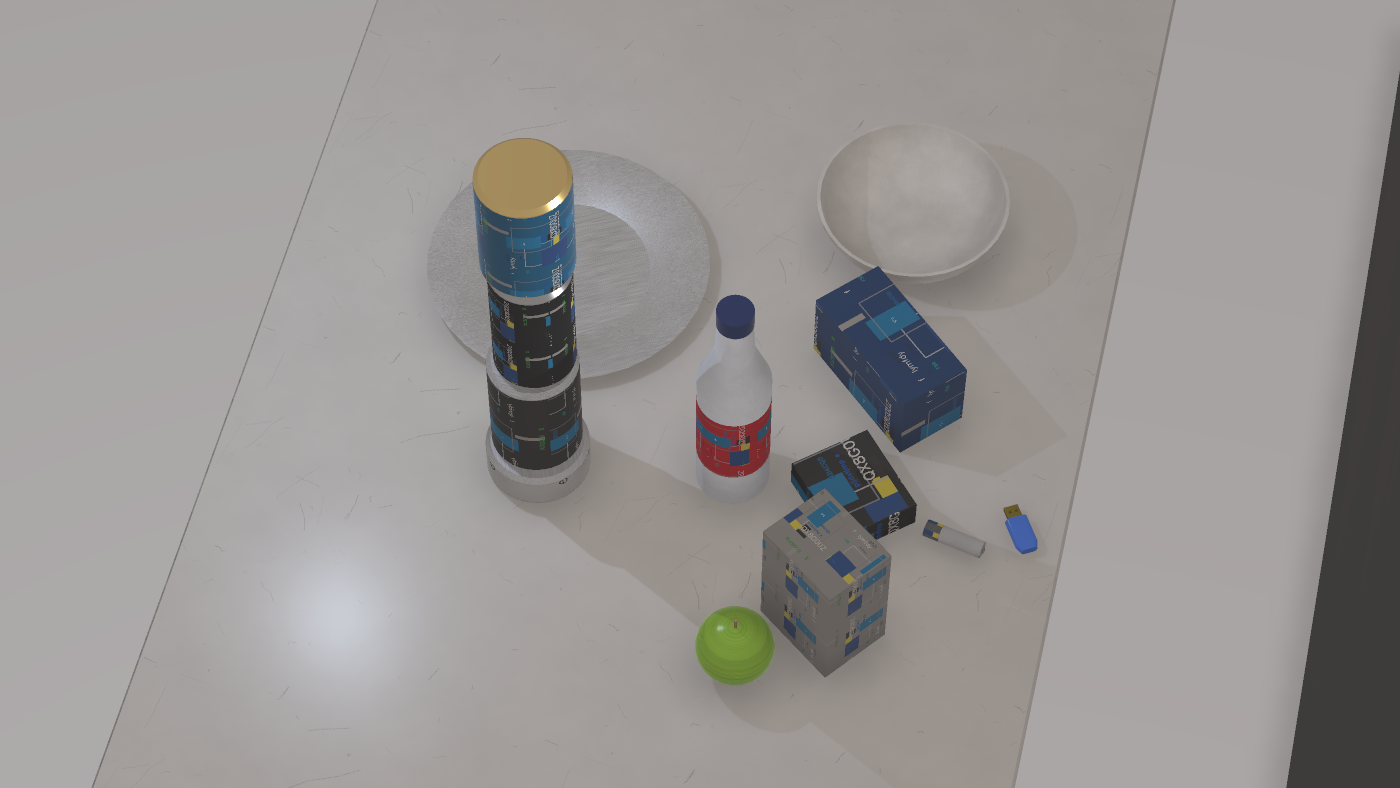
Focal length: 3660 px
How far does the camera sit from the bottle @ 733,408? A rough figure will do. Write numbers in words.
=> two hundred eighty-seven centimetres
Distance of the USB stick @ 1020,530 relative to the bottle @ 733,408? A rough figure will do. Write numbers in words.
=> twenty-seven centimetres
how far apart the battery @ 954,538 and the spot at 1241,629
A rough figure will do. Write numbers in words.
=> ninety-seven centimetres
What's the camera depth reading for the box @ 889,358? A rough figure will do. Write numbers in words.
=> two hundred ninety-eight centimetres
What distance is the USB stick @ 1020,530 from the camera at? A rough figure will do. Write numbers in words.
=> two hundred ninety-six centimetres
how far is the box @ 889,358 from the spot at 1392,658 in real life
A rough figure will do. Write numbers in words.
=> fifty-three centimetres
